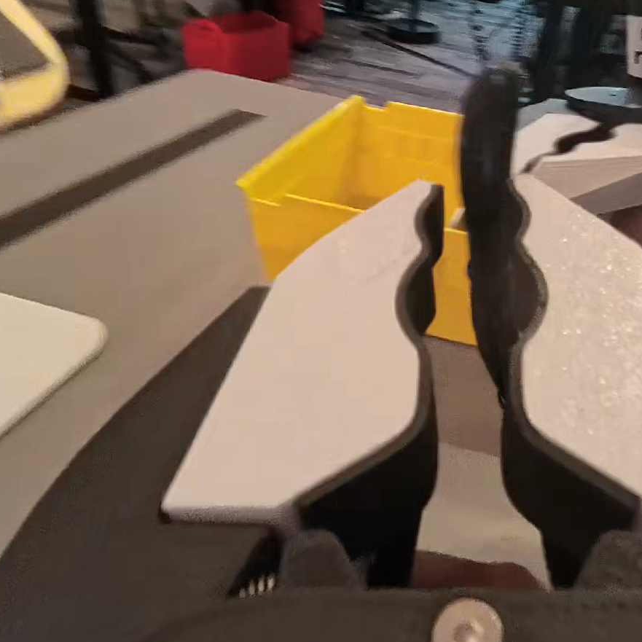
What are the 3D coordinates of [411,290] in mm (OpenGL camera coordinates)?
(15, 5, -95)

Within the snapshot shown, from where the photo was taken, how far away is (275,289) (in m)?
0.098

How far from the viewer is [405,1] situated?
14.566ft

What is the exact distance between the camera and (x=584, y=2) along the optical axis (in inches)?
57.88

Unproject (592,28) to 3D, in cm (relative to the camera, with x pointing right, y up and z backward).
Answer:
(124.6, 136.5, -236.3)

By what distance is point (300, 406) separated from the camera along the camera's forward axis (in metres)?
0.079

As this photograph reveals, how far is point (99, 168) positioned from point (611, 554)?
68.9 centimetres

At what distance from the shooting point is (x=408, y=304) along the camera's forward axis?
9.3 cm

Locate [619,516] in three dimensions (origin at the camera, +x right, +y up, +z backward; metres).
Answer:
(0.032, -0.021, -0.061)

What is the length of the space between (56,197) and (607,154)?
57.3 cm

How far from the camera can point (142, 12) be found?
11.330ft

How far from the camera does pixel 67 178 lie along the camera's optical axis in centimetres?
65.4

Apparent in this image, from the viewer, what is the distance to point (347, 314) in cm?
9.1

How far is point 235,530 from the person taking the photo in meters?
0.069
